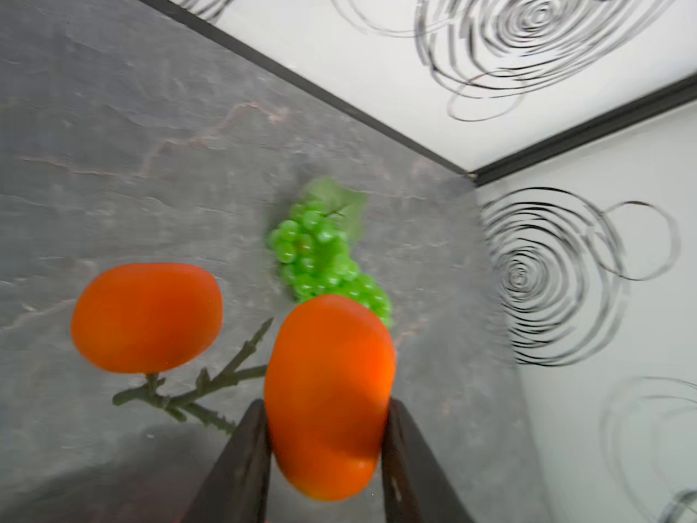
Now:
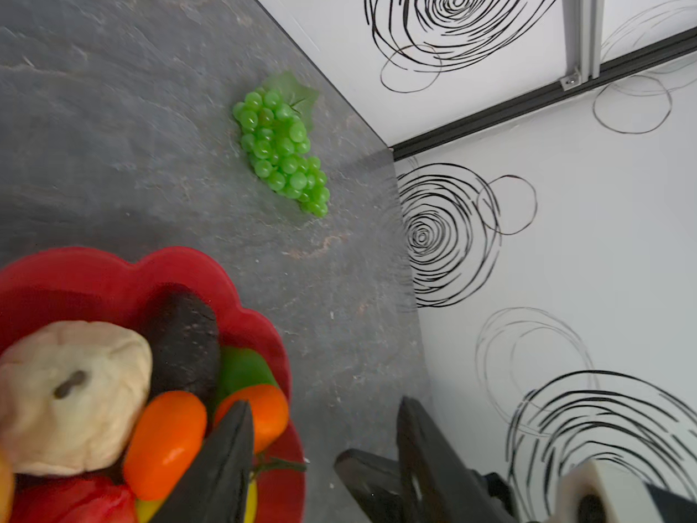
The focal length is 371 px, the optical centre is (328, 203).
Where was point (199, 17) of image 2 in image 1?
[224, 140]
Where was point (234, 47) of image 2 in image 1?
[267, 155]
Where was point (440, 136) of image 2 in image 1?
[534, 155]
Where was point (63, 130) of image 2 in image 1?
[71, 371]
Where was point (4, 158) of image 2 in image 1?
[7, 442]
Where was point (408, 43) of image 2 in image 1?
[478, 73]
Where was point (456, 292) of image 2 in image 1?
[570, 350]
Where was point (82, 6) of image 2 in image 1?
[87, 205]
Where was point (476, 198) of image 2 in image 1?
[587, 232]
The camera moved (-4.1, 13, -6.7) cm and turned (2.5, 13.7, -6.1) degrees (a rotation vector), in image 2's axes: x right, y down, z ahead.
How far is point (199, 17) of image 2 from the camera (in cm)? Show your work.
In image 1: (224, 140)
Lens distortion: small, but non-square pixels can throw off triangulation
Depth ≈ 39.8 cm
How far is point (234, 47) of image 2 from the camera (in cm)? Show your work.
In image 1: (267, 155)
Lens distortion: small, but non-square pixels can throw off triangulation
Depth ≈ 43.9 cm
